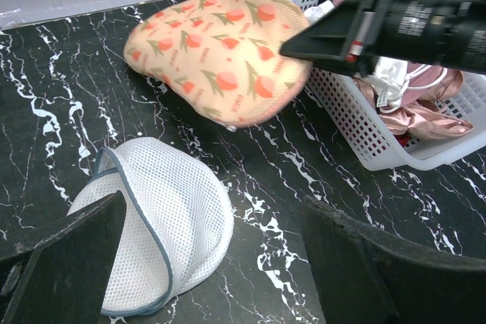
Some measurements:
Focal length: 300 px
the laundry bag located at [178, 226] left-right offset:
left by 38 millimetres
